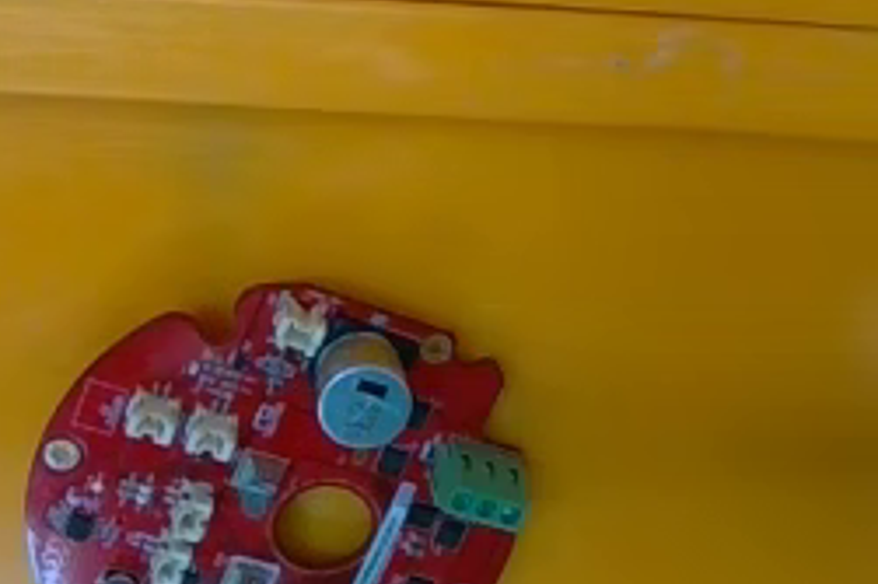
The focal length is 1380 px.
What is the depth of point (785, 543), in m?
0.281
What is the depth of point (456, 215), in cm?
25.2
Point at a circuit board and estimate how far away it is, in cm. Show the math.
Position in the image: (166, 491)
Edges: (29, 554), (488, 444)
Size in pixels = √((488 − 29)² + (554 − 444)²) = 472 px
Actual size ≈ 8.7 cm
Distance = focal length × actual size / size in pixels = 1380 × 8.7 / 472 = 25.4 cm
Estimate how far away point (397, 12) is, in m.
0.178
